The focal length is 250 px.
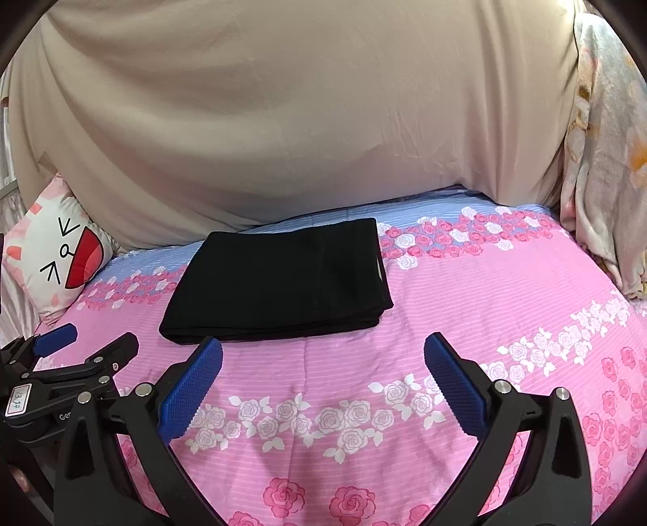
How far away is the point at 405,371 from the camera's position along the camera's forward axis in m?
0.21

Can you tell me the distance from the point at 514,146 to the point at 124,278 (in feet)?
2.95

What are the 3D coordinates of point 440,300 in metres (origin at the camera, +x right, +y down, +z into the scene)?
(0.145, 0.045, 0.279)

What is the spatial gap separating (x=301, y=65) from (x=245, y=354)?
375mm

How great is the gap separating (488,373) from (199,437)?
0.936 ft

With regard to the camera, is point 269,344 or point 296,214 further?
point 296,214

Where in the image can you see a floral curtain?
[607,162]

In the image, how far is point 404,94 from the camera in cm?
29.1

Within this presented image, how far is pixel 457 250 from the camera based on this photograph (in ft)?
1.14

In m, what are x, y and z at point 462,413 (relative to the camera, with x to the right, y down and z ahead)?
(0.051, 0.055, 0.068)

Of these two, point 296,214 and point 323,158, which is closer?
point 323,158

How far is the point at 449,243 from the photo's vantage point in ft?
1.20

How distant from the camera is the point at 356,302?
24.4cm

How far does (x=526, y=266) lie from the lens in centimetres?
28.5

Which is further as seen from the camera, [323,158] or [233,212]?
[233,212]

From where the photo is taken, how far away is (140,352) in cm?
27.4

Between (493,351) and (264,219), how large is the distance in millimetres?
450

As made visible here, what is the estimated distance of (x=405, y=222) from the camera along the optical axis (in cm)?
43.1
